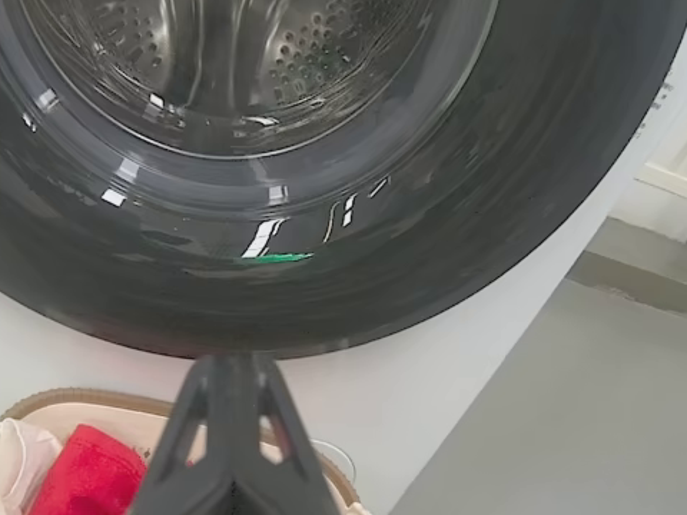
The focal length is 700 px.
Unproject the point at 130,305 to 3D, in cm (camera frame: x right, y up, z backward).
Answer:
(-14.7, -3.4, -47.2)

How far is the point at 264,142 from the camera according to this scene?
1.649 feet

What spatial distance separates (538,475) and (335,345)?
534mm

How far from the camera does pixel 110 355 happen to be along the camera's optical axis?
1.769ft

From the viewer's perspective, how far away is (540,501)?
34.97 inches

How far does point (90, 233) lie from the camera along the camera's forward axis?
1.480 ft

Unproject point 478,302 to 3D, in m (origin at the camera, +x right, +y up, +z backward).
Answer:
(0.101, -0.034, -0.559)

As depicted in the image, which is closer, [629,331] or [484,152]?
[484,152]

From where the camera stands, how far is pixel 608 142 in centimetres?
43.6

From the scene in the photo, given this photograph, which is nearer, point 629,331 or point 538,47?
point 538,47

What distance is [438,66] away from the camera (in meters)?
0.46

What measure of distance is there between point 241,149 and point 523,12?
0.20m

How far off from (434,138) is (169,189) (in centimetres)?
18.6

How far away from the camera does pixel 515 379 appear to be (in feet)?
3.60

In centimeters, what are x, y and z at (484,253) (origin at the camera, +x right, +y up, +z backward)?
(9.0, 0.2, -47.4)

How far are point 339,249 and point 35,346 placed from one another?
25.8 centimetres

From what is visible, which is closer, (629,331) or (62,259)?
(62,259)

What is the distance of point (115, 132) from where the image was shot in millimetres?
476

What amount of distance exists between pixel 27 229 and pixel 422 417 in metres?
0.36

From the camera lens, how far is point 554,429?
103.5 cm

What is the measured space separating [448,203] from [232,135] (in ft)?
0.52
